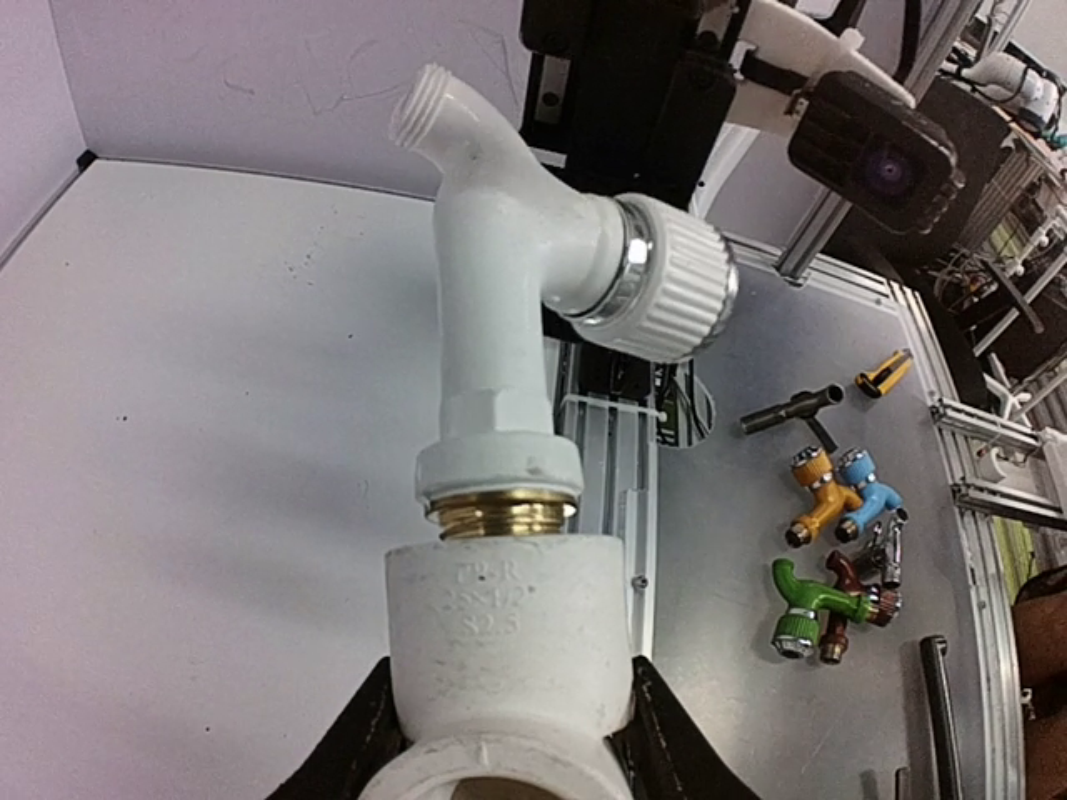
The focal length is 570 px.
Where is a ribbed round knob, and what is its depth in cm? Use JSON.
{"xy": [669, 300], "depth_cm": 11.9}
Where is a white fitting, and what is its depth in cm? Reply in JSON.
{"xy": [509, 642], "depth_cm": 6.4}
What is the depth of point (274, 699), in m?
0.347
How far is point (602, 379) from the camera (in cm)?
54.0
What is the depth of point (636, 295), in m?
0.118
